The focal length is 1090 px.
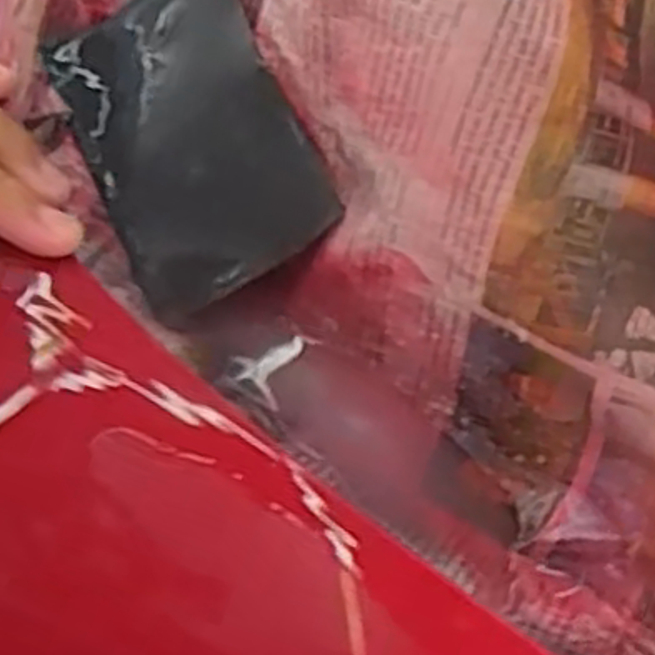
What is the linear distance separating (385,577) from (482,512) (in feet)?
0.144

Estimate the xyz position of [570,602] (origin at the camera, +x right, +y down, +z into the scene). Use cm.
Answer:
(6.7, 7.6, 29.6)

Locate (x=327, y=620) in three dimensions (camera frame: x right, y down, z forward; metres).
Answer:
(0.000, 0.075, 0.278)

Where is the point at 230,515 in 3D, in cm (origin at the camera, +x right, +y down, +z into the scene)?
(-2.6, 5.1, 29.3)

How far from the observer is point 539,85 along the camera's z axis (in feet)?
0.959

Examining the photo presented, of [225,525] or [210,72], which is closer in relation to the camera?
[225,525]

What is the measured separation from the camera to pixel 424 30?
11.55 inches

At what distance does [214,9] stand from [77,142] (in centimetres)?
6.5

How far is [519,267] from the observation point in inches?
11.40

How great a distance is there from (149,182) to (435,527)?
0.488 ft

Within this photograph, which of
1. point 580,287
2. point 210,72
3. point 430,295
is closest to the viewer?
point 580,287

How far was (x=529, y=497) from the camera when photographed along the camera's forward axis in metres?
0.312

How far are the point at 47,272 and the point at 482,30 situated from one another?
0.486 ft

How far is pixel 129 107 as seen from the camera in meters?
0.372

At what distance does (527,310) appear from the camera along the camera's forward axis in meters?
0.292

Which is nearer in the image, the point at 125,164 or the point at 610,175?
the point at 610,175

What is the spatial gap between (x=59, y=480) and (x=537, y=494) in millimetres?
136

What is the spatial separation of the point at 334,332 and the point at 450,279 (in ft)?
0.167

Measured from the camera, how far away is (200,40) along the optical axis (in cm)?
37.1

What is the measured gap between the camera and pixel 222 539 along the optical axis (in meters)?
0.291

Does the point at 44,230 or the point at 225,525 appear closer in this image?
the point at 225,525

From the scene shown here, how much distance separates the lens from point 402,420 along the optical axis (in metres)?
0.330

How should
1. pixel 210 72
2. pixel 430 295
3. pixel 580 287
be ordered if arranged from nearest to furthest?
1. pixel 580 287
2. pixel 430 295
3. pixel 210 72
